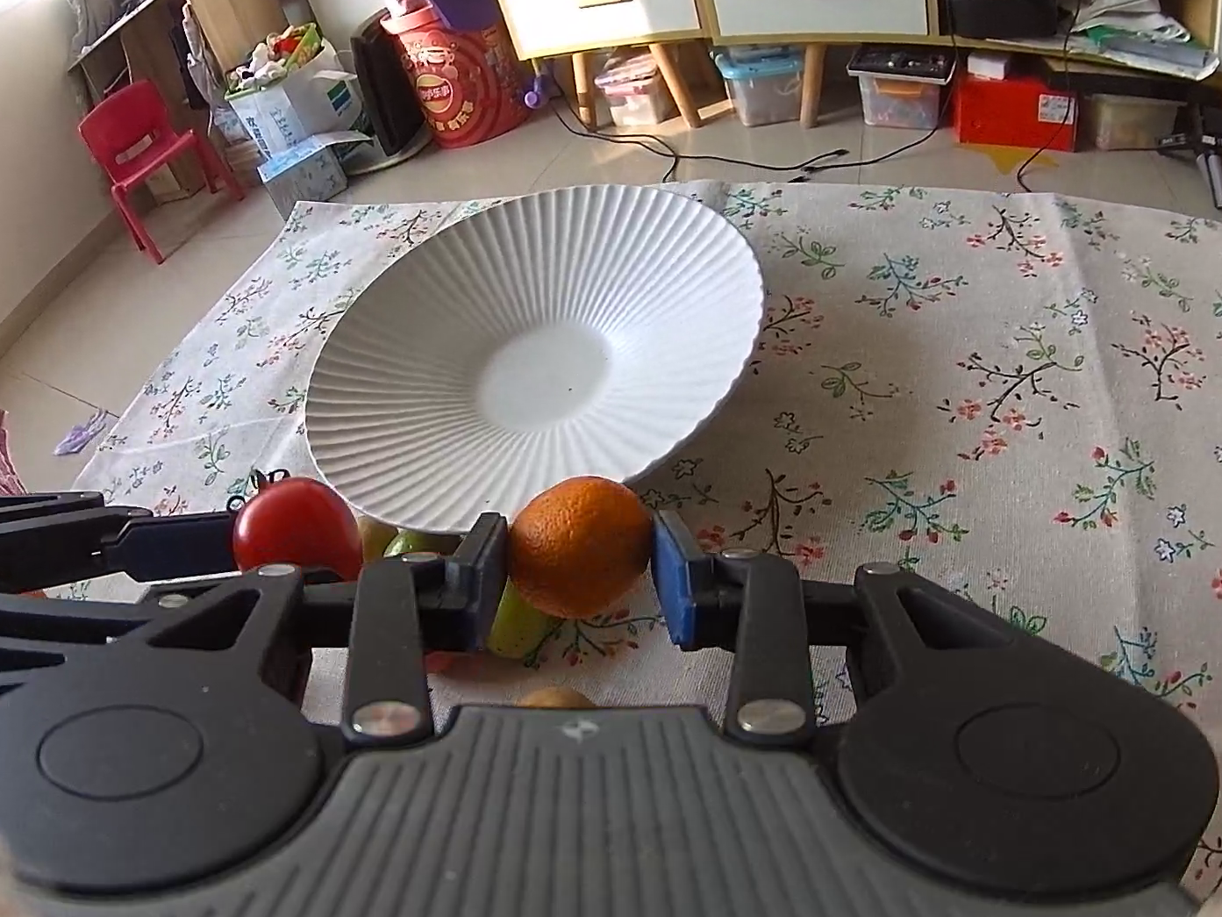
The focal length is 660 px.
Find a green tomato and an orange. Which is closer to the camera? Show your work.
Green tomato: at (517, 629), depth ≈ 20.8 cm
Orange: at (580, 541), depth ≈ 14.0 cm
Compare the depths: 14.0 < 20.8
Answer: orange
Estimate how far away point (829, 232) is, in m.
0.328
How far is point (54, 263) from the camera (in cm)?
183.9
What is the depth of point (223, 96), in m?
1.524
